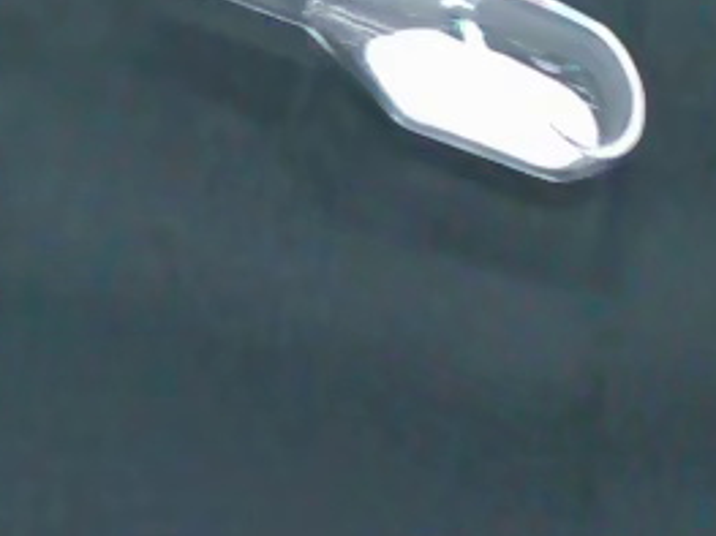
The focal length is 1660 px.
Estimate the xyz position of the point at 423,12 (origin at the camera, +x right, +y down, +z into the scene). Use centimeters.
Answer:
(1.3, -5.2, 33.3)

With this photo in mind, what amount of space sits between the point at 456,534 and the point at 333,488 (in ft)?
0.079

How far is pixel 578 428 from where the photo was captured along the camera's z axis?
32.5cm

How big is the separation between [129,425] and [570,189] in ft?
0.353

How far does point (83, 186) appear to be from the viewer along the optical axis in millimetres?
316

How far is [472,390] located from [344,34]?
0.076 meters

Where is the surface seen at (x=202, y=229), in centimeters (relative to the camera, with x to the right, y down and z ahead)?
(-3.0, -0.7, 32.0)

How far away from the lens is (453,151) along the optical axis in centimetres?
34.4

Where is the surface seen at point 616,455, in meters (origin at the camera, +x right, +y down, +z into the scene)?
(0.050, 0.036, 0.325)

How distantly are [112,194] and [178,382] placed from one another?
3.9cm

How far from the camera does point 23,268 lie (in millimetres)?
306

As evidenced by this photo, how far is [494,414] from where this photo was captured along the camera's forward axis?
321 millimetres

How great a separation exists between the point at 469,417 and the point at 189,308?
57mm

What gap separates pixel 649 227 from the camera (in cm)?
35.0

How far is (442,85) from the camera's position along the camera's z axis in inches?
13.19

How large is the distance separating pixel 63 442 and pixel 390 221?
8.0cm

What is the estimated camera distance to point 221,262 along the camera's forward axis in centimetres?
31.8

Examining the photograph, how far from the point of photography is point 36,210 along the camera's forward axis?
1.023 feet
